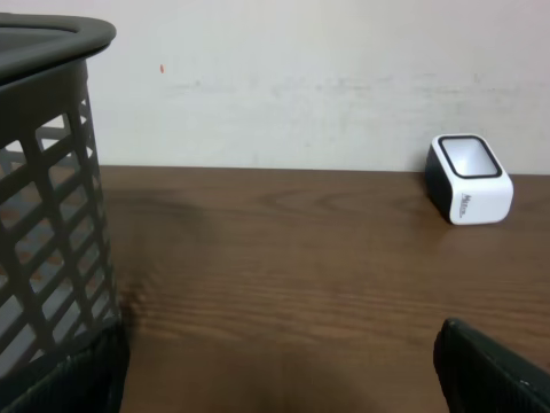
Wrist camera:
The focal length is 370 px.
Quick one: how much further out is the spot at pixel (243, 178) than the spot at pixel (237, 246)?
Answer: Around 143 mm
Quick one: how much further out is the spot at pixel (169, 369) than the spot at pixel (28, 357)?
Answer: Around 127 mm
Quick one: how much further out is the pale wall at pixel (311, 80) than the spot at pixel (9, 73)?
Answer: Around 422 mm
